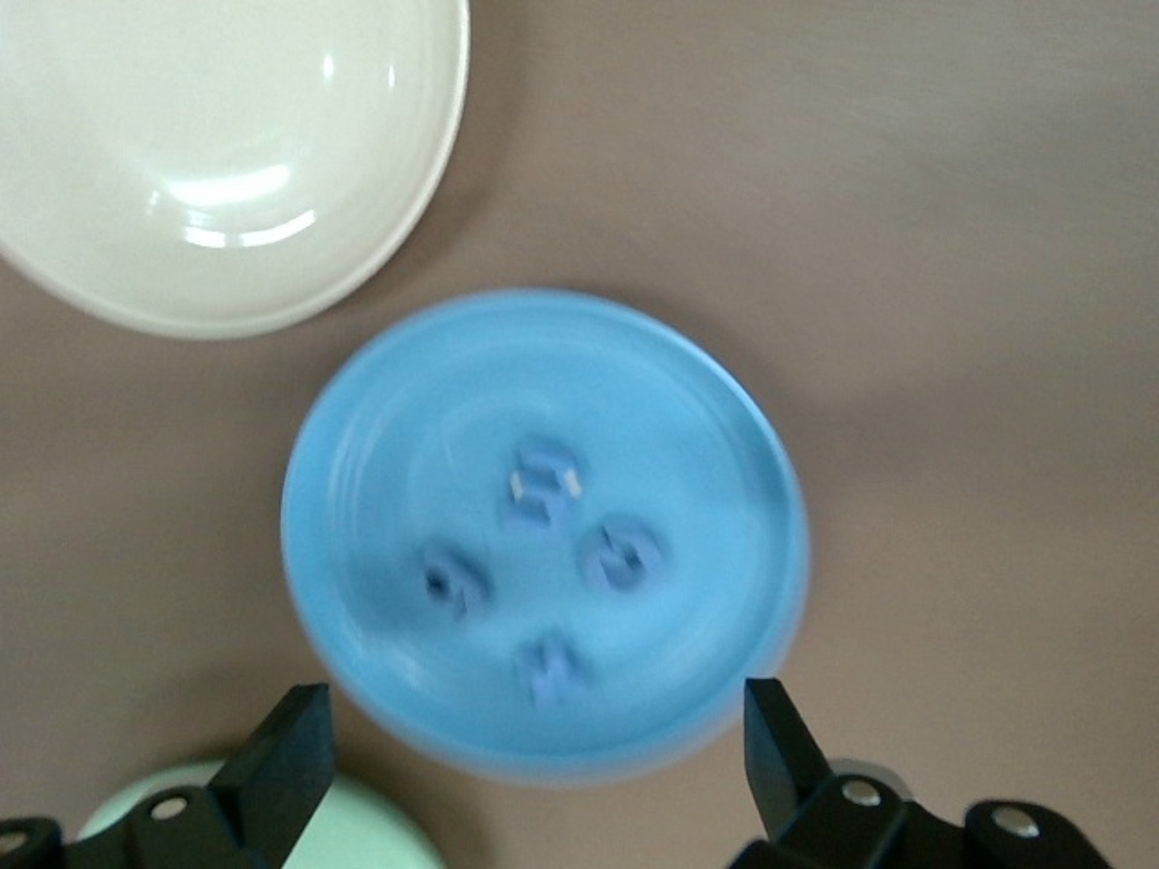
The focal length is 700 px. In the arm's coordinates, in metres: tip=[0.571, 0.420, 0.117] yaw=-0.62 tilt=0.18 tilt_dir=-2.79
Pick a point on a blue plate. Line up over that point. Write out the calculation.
Blue plate: pixel (545, 534)
Where the gripper would land: (584, 505)
Offset right in the image ≈ -0.016 m
Offset up in the image ≈ -0.012 m
Image right, in the arm's axes = (cos(yaw), sin(yaw)) = (cos(-0.62), sin(-0.62)) = (0.814, -0.581)
Image up, in the arm's axes = (-sin(yaw), cos(yaw)) = (0.581, 0.814)
Move = offset right * image right + offset up * image up = -0.016 * (0.814, -0.581) + (-0.012) * (0.581, 0.814) = (-0.020, 0.000) m
Target = tip + move = (0.571, 0.420) + (-0.020, 0.000) = (0.551, 0.420) m
Distance to move = sqrt((-0.020)^2 + 0.000^2) = 0.02000 m
Already lined up (within 0.02 m)? 0.02000 >= 0.02, so no
